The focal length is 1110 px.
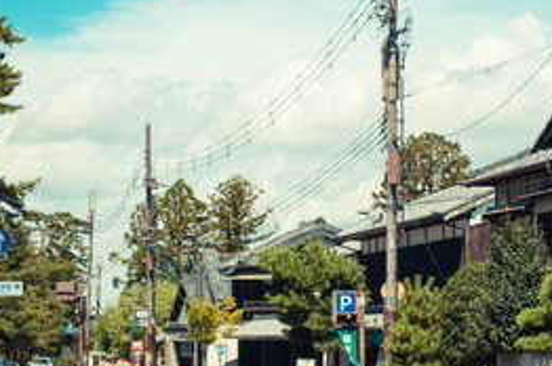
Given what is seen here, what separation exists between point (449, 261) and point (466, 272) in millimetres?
14057

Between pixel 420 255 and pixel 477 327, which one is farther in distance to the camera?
pixel 420 255

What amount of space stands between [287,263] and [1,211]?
19.2m

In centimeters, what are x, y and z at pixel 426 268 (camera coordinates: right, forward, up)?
(618, 4515, -350)

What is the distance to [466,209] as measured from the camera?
4062 cm

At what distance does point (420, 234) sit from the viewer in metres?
45.9

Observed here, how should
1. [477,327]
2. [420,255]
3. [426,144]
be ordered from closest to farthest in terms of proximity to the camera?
1. [477,327]
2. [420,255]
3. [426,144]

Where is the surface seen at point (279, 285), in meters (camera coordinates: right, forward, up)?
(0.14, 47.33, -4.37)

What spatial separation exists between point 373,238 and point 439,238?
21.7 feet

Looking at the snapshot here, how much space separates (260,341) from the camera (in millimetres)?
63995

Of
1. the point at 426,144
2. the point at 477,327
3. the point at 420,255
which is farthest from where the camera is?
the point at 426,144

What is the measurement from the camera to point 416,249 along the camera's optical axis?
152 ft

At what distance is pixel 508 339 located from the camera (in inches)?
1071

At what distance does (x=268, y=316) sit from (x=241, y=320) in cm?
165

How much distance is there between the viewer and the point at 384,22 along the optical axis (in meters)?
33.2

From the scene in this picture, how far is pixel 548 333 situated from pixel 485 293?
8.37ft

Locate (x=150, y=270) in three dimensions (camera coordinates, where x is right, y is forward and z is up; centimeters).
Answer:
(-712, 6369, -500)

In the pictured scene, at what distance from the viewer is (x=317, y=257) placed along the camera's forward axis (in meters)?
46.0

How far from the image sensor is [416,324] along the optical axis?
31.5 m

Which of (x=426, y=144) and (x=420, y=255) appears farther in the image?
(x=426, y=144)

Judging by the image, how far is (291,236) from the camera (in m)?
67.9

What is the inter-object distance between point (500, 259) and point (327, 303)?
61.7 feet
